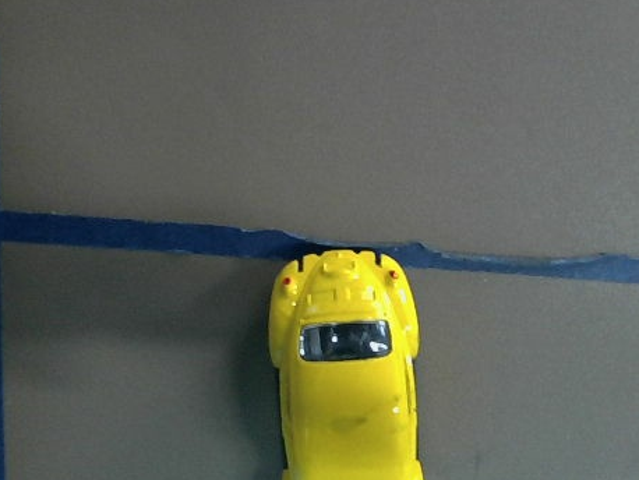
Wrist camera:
- How far away from the viewer does the point at (611, 147) sit?
A. 210 mm
B. 344 mm
- A.
- So how far is the point at (572, 64) from the point at (36, 144)?
A. 110 mm
B. 174 mm
- B.
- From the camera, how far is the point at (462, 332)?
A. 102 mm
B. 222 mm
- B.
- how far the point at (462, 332) from the point at (34, 350)
A. 145 mm
B. 93 mm
- A.
- How far does the camera sit from the point at (36, 144)?
A. 985 mm
B. 206 mm
C. 451 mm
D. 2152 mm
- B.
- Judging from the image, how far is the point at (267, 0) from the point at (191, 207)?
A. 617 mm
B. 70 mm
C. 145 mm
D. 299 mm
- B.
- is the point at (572, 64) further away than 100 mm from cam
A. Yes
B. No
- A.
- So how far away from us is the point at (34, 350) in this picture?
A. 1033 mm
B. 476 mm
C. 220 mm
- C.
